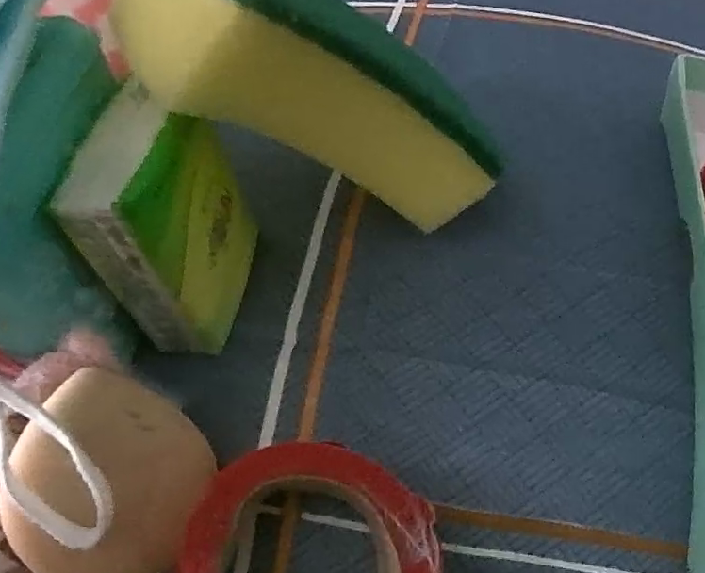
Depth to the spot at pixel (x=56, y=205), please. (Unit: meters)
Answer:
0.105 meters.
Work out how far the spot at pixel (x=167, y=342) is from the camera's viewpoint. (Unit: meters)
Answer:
0.149 meters.
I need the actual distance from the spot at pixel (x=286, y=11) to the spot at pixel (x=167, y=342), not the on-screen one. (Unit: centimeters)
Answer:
9.2 centimeters.
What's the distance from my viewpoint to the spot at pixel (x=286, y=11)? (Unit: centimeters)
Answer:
9.6 centimeters.
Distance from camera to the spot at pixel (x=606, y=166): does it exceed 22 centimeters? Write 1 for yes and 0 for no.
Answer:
0
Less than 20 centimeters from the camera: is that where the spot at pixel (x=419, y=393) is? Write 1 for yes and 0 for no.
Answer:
1
